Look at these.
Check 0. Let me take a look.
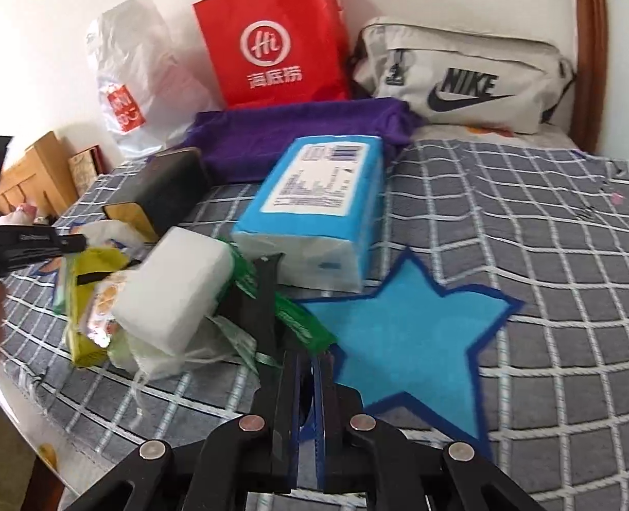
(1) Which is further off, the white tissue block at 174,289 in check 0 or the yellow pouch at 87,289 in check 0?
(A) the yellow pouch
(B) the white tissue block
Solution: A
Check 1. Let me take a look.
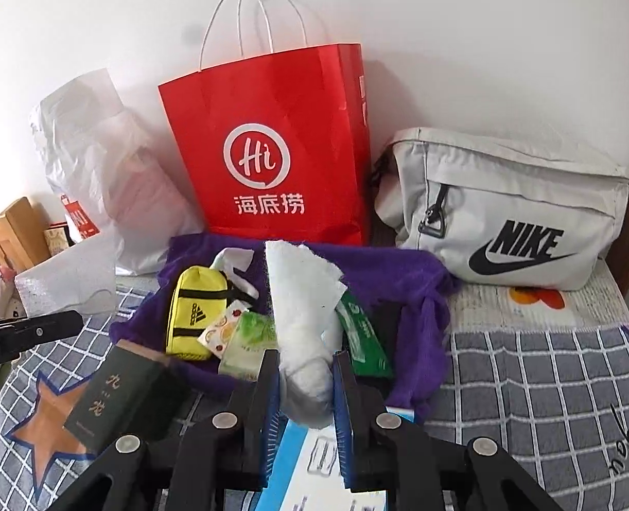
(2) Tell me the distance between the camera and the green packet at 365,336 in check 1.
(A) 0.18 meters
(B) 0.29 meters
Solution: B
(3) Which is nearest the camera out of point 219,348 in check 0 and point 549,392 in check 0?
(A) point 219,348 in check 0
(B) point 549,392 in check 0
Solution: B
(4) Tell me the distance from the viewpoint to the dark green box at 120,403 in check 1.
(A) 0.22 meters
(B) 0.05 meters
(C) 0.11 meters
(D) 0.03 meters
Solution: A
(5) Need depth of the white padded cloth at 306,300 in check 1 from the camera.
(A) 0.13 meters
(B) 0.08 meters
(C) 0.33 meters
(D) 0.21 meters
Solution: A
